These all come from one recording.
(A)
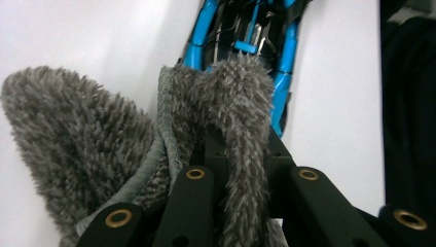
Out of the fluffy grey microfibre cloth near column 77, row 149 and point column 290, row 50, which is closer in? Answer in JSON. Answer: {"estimate": "fluffy grey microfibre cloth near column 77, row 149"}
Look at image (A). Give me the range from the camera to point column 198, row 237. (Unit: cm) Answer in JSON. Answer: {"estimate_cm": 4.8}
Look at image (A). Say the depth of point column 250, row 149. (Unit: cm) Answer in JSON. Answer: {"estimate_cm": 7.7}
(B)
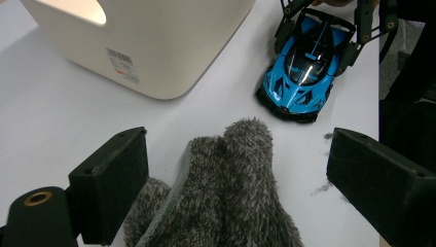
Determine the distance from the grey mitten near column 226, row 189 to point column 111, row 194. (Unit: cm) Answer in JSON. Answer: {"estimate_cm": 10.5}
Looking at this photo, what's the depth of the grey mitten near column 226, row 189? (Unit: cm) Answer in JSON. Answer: {"estimate_cm": 16.4}
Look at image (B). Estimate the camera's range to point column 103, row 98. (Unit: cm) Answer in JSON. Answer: {"estimate_cm": 23.7}
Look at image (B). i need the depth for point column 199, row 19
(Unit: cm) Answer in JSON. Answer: {"estimate_cm": 18.2}
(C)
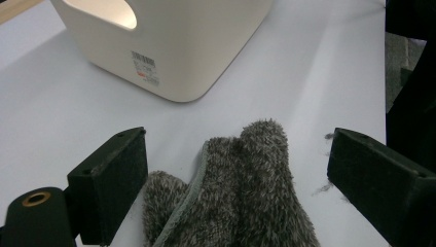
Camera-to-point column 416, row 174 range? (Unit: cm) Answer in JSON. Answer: {"estimate_cm": 6.3}
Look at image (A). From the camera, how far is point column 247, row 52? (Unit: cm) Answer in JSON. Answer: {"estimate_cm": 12.7}
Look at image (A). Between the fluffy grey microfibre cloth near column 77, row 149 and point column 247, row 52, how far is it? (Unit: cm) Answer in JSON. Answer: {"estimate_cm": 10.1}
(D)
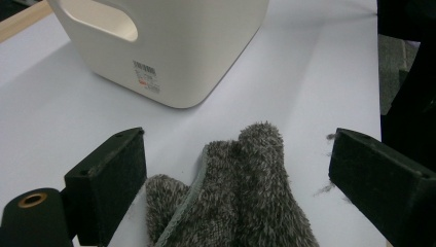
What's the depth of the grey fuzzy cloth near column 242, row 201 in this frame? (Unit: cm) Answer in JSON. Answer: {"estimate_cm": 16.1}
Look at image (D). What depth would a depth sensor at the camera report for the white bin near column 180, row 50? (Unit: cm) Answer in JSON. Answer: {"estimate_cm": 18.1}
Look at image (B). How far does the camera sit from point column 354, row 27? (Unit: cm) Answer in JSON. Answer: {"estimate_cm": 23.8}
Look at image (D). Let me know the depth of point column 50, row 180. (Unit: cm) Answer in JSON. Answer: {"estimate_cm": 20.5}
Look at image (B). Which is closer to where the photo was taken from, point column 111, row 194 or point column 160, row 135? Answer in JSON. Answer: {"estimate": "point column 111, row 194"}
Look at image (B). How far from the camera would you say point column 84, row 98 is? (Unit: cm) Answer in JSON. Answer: {"estimate_cm": 23.6}
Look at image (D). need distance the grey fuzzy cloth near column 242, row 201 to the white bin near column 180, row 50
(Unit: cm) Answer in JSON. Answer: {"estimate_cm": 12.6}
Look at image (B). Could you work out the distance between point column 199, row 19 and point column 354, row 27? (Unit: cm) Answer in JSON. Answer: {"estimate_cm": 17.2}
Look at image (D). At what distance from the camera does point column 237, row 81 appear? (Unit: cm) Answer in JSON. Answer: {"estimate_cm": 29.0}
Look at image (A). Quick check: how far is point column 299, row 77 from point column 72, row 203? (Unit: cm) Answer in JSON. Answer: {"estimate_cm": 15.3}
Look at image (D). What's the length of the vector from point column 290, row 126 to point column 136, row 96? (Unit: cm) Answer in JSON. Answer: {"estimate_cm": 18.4}
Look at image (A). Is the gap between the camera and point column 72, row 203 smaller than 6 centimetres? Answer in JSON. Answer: {"estimate": false}
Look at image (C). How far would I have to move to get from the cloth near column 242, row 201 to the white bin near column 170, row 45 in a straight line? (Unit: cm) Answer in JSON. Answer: {"estimate_cm": 13.0}
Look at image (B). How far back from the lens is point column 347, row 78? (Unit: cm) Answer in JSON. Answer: {"estimate_cm": 26.7}
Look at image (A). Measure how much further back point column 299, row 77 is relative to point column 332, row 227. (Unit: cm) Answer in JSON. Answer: {"estimate_cm": 10.9}
